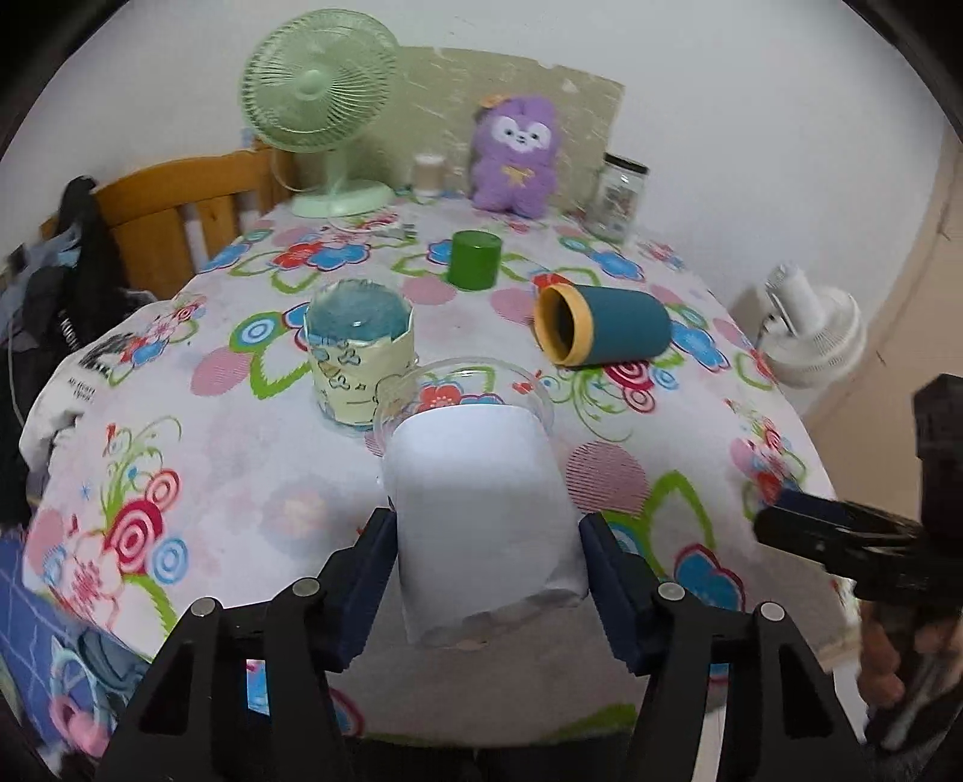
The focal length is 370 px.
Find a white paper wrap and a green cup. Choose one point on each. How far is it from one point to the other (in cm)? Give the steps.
White paper wrap: pixel (482, 512), depth ≈ 10.5 cm
Green cup: pixel (474, 259), depth ≈ 32.4 cm
Difference across the image ≈ 17.4 cm
Depth difference = 32.4 - 10.5 = 21.9 cm
Distance = √(difference across the image² + depth difference²) = √(17.4² + 21.9²) = 28.0 cm
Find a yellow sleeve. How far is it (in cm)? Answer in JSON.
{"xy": [362, 355], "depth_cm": 17.7}
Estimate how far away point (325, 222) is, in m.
0.43
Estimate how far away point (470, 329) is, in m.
0.30
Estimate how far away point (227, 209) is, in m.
0.52
